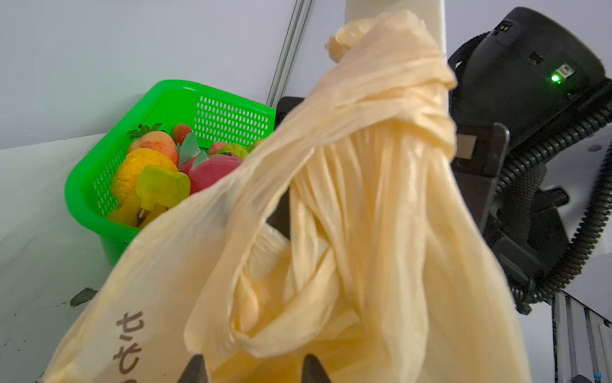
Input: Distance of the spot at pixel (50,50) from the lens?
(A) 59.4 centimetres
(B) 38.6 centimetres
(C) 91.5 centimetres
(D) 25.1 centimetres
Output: B
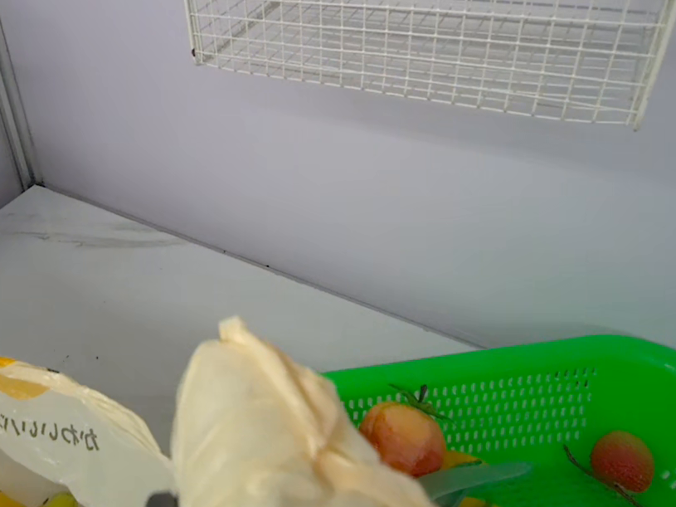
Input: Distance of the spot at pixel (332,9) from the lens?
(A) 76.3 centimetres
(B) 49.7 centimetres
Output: B
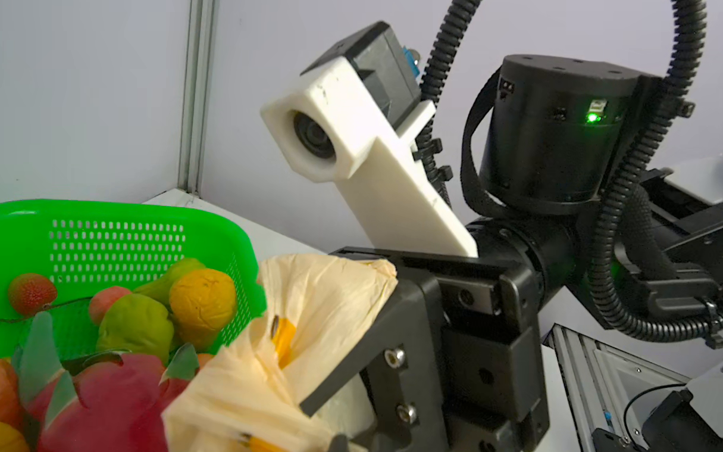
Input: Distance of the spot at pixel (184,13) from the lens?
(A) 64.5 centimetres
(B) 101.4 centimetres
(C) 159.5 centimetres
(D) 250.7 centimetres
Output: A
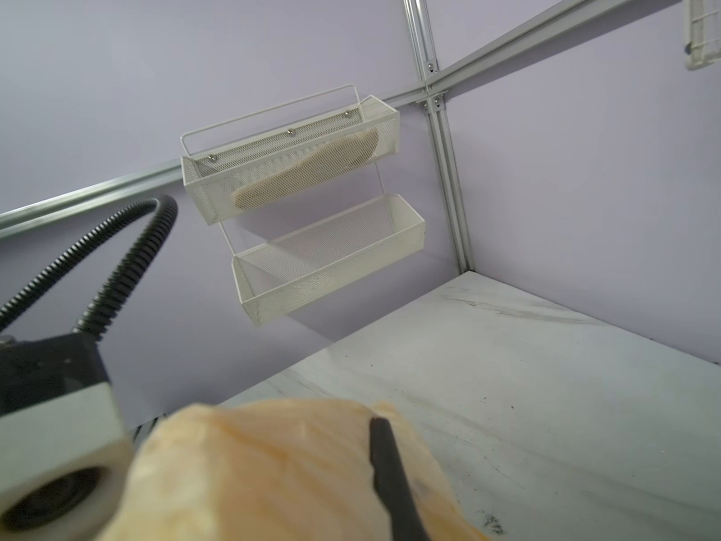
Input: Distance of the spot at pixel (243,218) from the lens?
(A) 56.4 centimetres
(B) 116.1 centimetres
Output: A
